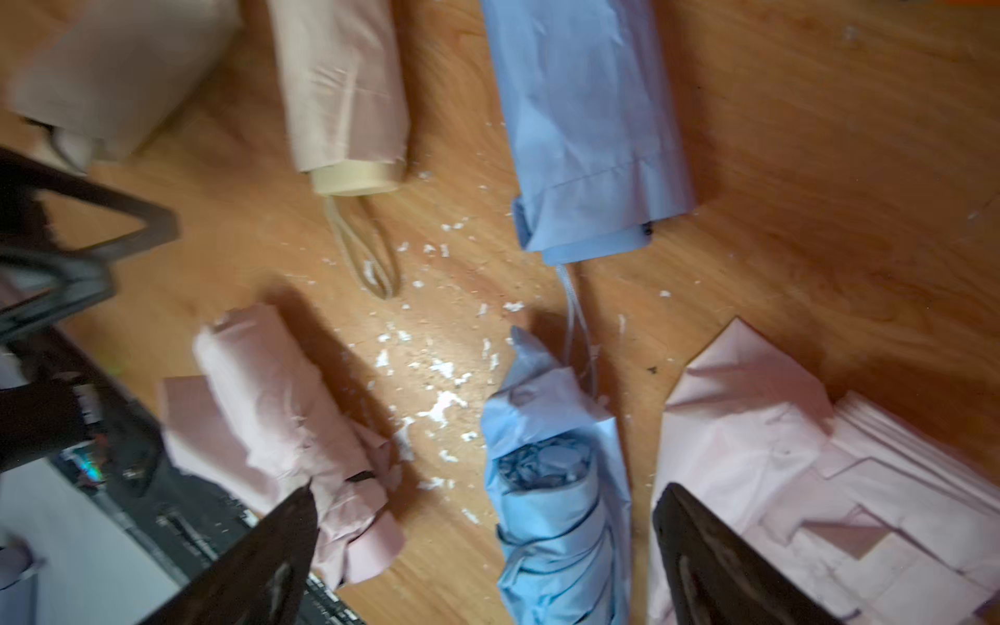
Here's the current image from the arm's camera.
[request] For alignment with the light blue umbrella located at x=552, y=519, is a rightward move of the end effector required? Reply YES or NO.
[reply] YES
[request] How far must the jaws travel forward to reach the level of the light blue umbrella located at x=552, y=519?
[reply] The remaining forward travel before the fingers are even with the light blue umbrella located at x=552, y=519 is 3.9 cm.
